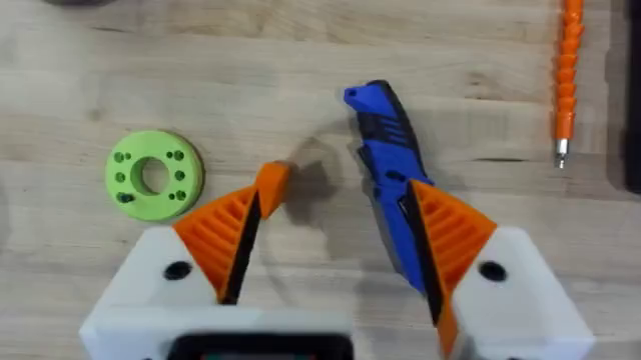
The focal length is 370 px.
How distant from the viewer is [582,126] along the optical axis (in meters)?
0.363

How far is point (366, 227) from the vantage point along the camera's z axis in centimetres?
37.1

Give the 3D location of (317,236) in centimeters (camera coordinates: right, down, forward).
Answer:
(-0.7, 6.3, 37.2)

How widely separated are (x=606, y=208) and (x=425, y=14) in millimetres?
266

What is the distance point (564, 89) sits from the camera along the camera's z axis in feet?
1.149

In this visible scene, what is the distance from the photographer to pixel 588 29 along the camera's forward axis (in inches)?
14.11

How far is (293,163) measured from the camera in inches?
14.51

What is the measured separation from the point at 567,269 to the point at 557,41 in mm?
229

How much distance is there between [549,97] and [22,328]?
58.9 centimetres

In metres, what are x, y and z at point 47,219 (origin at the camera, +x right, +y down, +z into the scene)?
(-0.285, 0.046, 0.375)

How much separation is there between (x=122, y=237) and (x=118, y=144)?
97 mm

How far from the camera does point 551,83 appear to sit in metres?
0.361

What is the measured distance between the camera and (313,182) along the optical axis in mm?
369

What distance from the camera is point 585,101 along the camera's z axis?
36.2 cm

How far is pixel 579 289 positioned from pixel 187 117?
0.433m

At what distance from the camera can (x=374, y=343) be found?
37.8cm

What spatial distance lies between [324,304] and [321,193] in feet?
0.377

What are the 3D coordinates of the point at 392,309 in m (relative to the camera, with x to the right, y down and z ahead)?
(0.069, 0.139, 0.376)
